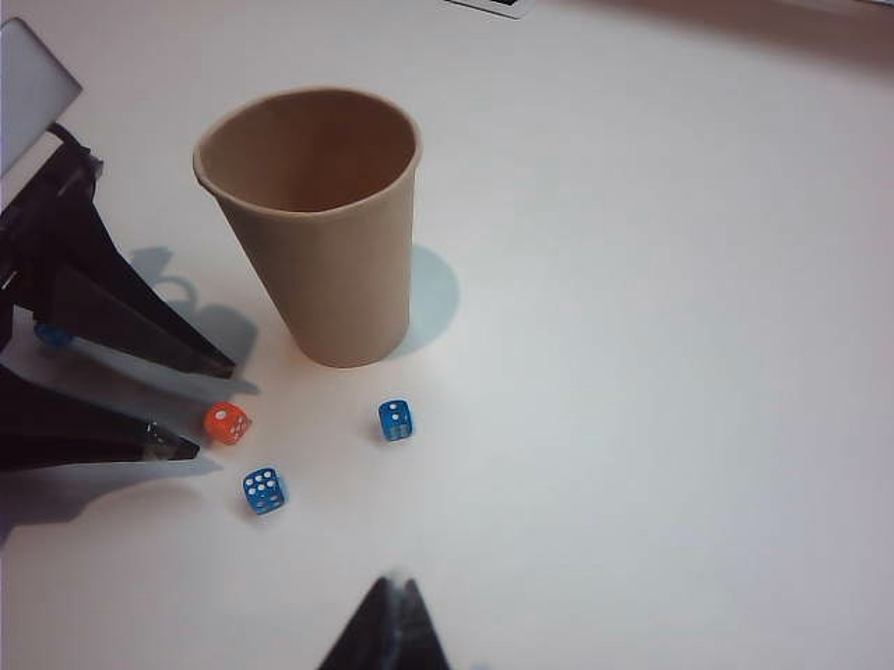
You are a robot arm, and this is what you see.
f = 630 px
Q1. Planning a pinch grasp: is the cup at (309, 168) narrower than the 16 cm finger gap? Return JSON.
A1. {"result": true}

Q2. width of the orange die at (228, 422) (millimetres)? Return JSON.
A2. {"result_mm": 17}

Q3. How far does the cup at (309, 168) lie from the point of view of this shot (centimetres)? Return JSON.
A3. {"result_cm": 25.9}

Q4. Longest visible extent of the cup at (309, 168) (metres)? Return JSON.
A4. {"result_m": 0.104}

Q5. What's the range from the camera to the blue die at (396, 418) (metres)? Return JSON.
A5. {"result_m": 0.243}

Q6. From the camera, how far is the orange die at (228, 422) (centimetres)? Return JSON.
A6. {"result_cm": 24.8}

